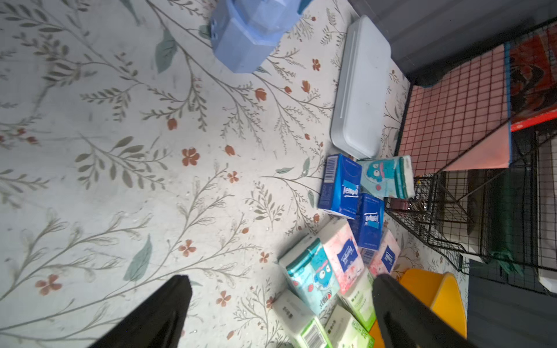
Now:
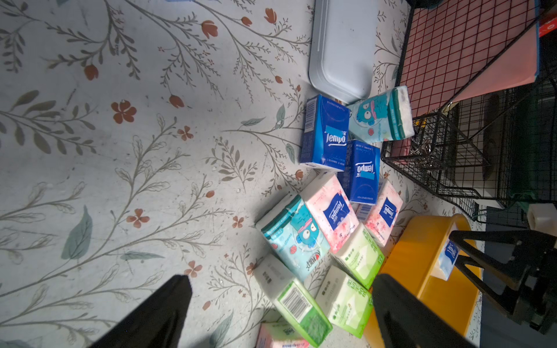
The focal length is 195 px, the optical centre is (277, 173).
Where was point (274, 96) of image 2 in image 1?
[302, 149]
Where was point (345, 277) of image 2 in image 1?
[350, 318]
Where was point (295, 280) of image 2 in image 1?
[315, 317]
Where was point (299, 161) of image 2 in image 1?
[318, 206]
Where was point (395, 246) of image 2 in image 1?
hidden
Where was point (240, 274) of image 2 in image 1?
[261, 307]
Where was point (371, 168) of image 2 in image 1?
[376, 218]
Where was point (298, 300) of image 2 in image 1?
[316, 336]
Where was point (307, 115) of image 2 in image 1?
[328, 168]
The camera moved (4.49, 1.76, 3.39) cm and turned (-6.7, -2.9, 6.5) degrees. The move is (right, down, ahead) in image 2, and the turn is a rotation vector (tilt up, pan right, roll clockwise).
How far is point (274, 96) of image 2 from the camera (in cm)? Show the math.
Match in image 1: (302, 149)
Lens distortion: small
Without the rotation = (302, 149) rotated by (6.7, 2.9, -6.5) degrees = (308, 122)
Shift in x = 308 - 274 = 34 px
Pixels from centre = 308 - 277 = 31 px
Depth = (focal length × move right - pixels from centre × move ahead) / shift = (195 × 4.49 - 31 × 3.39) / 34 = (875.55 - 105.09) / 34 = 770.46 / 34 = 22.7 cm
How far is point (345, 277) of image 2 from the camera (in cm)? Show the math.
Match in image 1: (350, 318)
Lens distortion: small, but non-square pixels can throw off triangulation
Depth ≈ 23.2 cm
